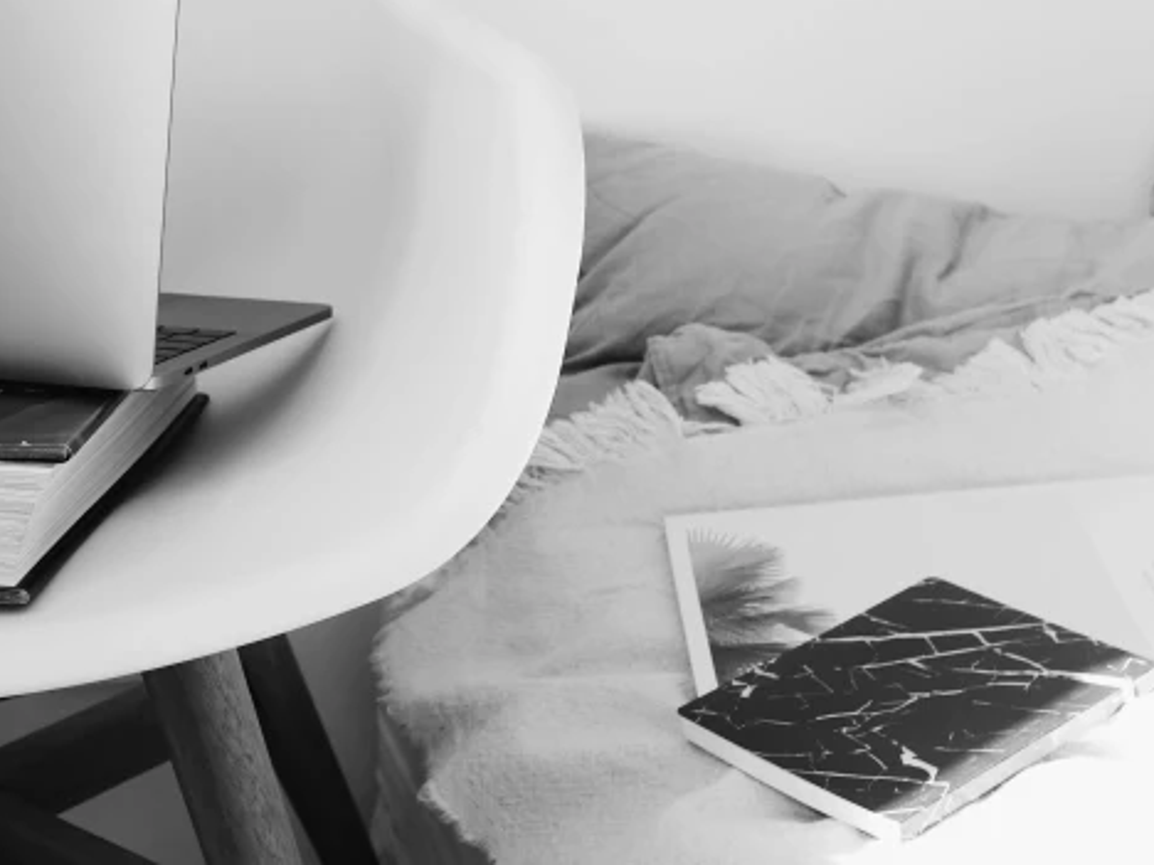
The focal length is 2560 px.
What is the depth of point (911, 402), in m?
1.61
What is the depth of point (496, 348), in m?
1.04
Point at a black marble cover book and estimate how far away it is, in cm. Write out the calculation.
Position in the image: (916, 708)
Edge pixels: (699, 743), (1152, 664)
Size in the image = sqrt((1152 - 699)^2 + (743 - 664)^2) = 460 px
Actual size ≈ 22.7 cm
Depth = focal length * actual size / size in the image = 2560 * 22.7 / 460 = 126.3 cm
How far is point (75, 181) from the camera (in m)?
1.17
